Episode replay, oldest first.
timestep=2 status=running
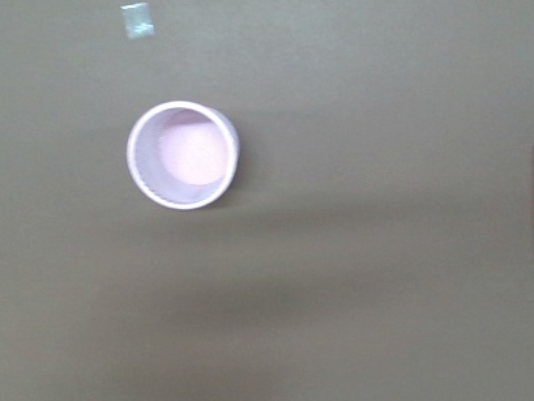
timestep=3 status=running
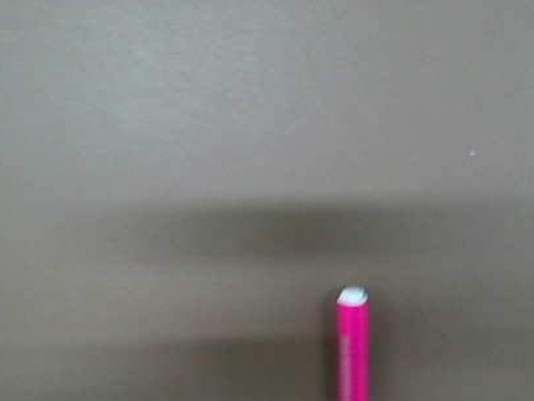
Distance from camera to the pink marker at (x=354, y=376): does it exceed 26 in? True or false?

False.

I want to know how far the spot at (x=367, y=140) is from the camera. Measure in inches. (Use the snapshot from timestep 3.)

10.4 in.

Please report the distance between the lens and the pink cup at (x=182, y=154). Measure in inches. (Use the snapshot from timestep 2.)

20.4 in.

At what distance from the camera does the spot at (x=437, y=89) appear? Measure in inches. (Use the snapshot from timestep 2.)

20.2 in.

